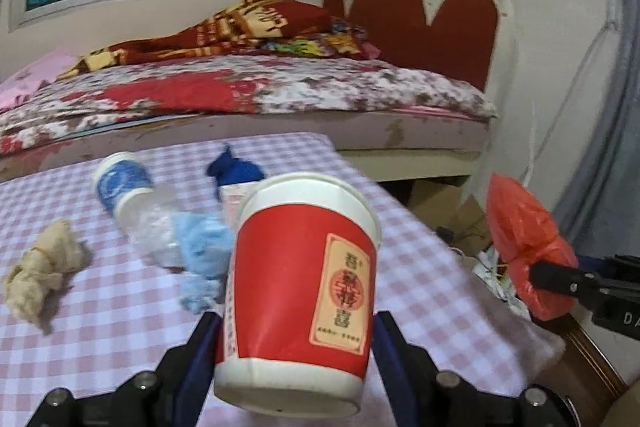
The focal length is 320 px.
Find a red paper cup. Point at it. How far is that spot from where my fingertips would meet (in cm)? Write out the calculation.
Where the fingertips would meet: pixel (295, 320), depth ≈ 13.1 cm
Red paper cup: pixel (294, 350), depth ≈ 8.6 cm
Ahead = object depth - fingertip depth = 8.6 - 13.1 = -4.5 cm
Right of the fingertips ≈ 0.0 cm
Down from the fingertips ≈ -0.3 cm
Distance = √(ahead² + right² + down²) = √((-4.5)² + 0.0² + (-0.3)²) = 4.5 cm
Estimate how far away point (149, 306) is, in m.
0.230
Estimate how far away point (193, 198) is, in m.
0.361
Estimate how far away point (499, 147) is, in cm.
89.3
